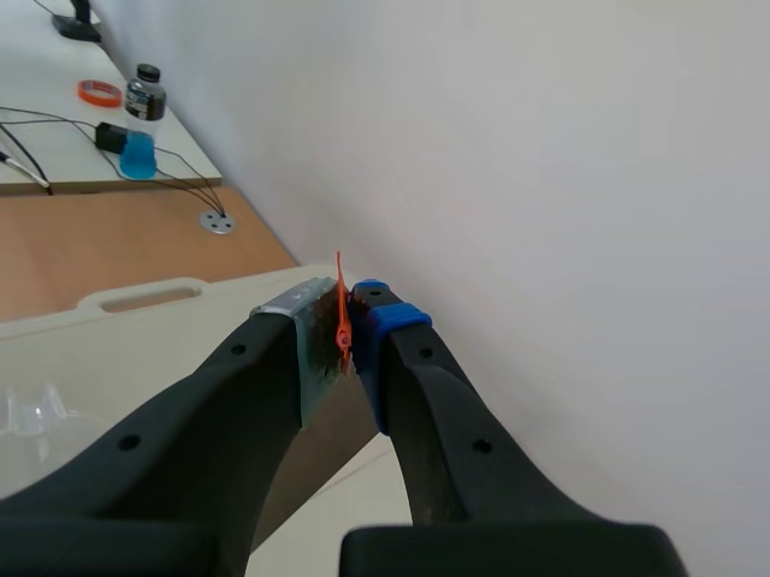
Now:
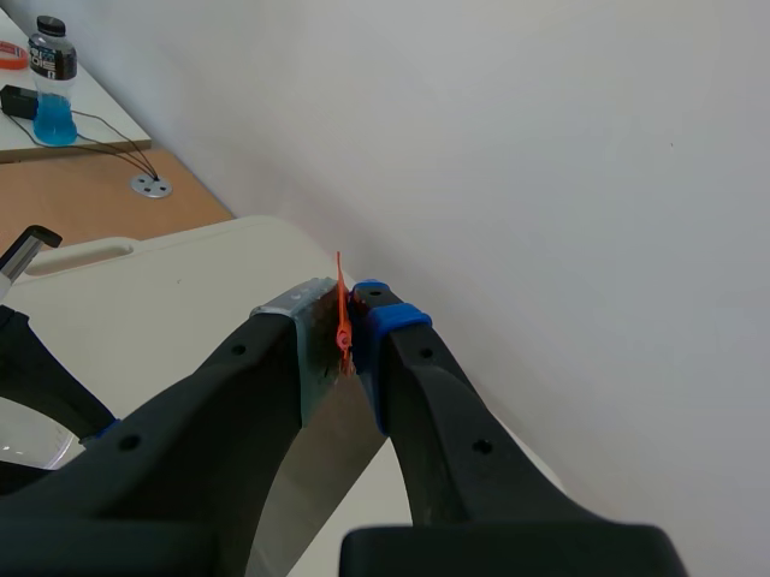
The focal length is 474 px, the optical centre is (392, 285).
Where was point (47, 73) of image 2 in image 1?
[139, 114]
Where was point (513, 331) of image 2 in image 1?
[572, 404]
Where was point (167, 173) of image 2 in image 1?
[233, 210]
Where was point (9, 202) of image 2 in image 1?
[89, 230]
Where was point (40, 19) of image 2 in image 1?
[140, 67]
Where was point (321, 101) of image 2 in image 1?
[391, 155]
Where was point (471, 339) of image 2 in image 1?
[525, 407]
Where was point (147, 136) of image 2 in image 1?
[219, 174]
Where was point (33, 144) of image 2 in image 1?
[117, 177]
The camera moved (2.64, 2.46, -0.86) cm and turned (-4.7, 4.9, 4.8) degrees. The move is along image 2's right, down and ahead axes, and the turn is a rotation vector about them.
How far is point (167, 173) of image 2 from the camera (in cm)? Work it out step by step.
Same point in image 1: (233, 210)
Lens distortion: small
With the camera's turn undone = (233, 210) rotated by (4.7, -4.9, -4.8) degrees = (176, 182)
Parallax in x = 176 - 167 = 9 px, too small to triangulate
Depth ≈ 97.2 cm
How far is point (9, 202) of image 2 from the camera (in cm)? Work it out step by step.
Same point in image 1: (89, 230)
Lens distortion: too large to triangulate
Depth ≈ 76.0 cm
